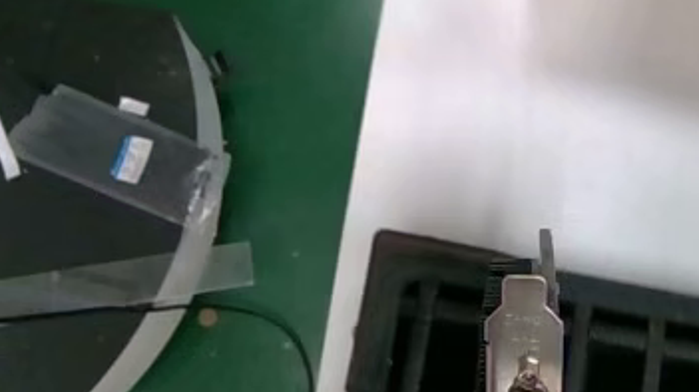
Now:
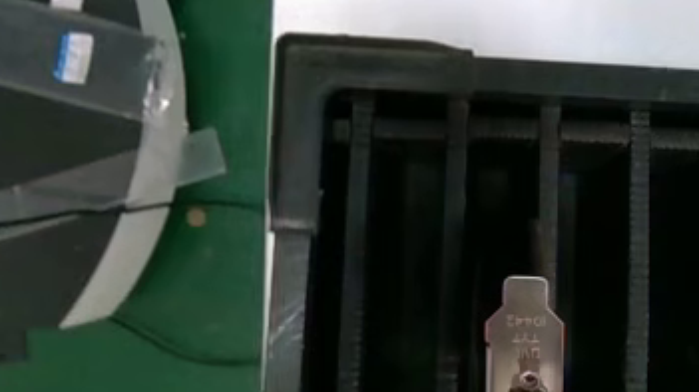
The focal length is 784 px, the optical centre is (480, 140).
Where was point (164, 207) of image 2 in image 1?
[182, 308]
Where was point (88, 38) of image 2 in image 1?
[148, 143]
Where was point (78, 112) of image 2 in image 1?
[126, 209]
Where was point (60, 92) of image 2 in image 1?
[113, 189]
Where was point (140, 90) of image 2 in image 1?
[187, 197]
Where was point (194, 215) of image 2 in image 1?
[205, 316]
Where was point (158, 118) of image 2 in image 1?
[198, 225]
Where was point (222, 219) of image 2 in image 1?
[232, 325]
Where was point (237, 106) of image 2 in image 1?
[265, 217]
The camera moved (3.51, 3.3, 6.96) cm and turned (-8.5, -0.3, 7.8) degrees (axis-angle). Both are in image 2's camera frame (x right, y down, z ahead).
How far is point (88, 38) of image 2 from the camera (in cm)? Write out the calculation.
Match in image 1: (148, 143)
Lens distortion: small
Without the rotation = (148, 143) rotated by (8.5, 0.3, -7.8) degrees = (146, 72)
Parallax in x = 146 − 88 = 58 px
Pixels from centre = 146 − 480 = -334 px
Depth = (focal length × move right − pixels from centre × move ahead) / parallax = (784 × 3.51 − (-334) × 6.96) / 58 = (2751.84 − (-2324.64)) / 58 = 5076.48 / 58 = 87.5 cm
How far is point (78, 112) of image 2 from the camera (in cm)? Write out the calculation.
Match in image 1: (126, 209)
Lens distortion: small
Without the rotation = (126, 209) rotated by (8.5, 0.3, -7.8) degrees = (138, 140)
Parallax in x = 138 − 78 = 60 px
Pixels from centre = 138 − 480 = -342 px
Depth = (focal length × move right − pixels from centre × move ahead) / parallax = (784 × 3.51 − (-342) × 6.96) / 60 = (2751.84 − (-2380.32)) / 60 = 5132.16 / 60 = 85.5 cm
